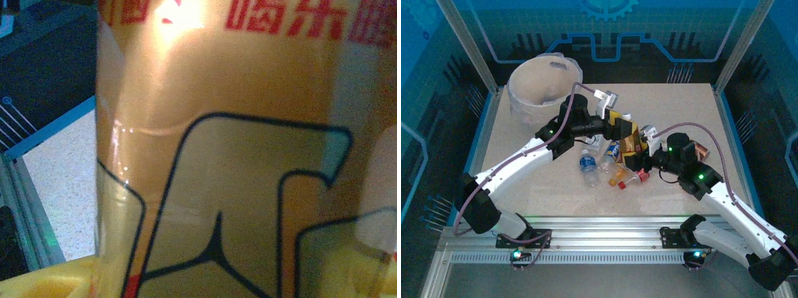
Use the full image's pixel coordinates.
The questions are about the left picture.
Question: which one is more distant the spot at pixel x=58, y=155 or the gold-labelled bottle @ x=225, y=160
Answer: spot at pixel x=58, y=155

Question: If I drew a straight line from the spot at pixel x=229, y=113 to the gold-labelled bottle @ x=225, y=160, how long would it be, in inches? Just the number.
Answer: 0.3

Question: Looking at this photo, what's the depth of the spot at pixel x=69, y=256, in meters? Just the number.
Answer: 0.422

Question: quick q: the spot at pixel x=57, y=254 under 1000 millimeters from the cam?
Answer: Yes.

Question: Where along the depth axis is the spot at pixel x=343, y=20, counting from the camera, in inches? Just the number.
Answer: 1.9

